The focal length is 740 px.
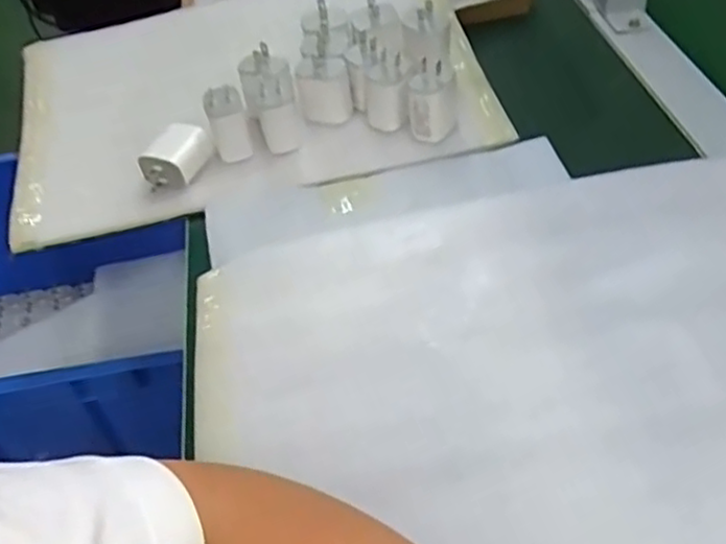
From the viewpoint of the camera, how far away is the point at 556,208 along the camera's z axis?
507mm

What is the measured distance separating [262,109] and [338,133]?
0.243 feet

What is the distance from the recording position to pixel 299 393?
0.436 meters

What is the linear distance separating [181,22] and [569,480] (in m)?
0.583

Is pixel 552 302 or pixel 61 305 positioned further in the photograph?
pixel 61 305

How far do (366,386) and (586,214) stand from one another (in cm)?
19.5

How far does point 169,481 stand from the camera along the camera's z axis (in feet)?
1.004

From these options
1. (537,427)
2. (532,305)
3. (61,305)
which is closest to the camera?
(537,427)

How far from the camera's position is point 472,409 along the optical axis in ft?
1.343

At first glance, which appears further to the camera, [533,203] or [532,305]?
[533,203]

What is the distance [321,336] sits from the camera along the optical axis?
46.3 cm

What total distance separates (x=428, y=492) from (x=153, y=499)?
152mm

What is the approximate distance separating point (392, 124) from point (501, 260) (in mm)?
198

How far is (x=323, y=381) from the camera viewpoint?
438 millimetres

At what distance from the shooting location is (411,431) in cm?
40.7

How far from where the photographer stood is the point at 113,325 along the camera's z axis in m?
1.069

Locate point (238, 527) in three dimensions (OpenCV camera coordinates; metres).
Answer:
(-0.055, 0.113, 0.324)

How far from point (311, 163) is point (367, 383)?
0.759ft

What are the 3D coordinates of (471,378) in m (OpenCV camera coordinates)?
(0.062, 0.061, 0.422)

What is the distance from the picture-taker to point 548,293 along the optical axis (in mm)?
455

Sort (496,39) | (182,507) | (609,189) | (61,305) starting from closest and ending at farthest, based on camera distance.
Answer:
(182,507) < (609,189) < (496,39) < (61,305)

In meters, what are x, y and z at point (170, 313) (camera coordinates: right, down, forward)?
(-0.284, 0.062, 1.089)

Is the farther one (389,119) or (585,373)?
(389,119)
